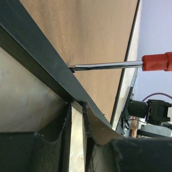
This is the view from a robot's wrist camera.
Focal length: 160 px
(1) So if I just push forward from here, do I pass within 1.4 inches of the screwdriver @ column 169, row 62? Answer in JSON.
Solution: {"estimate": false}
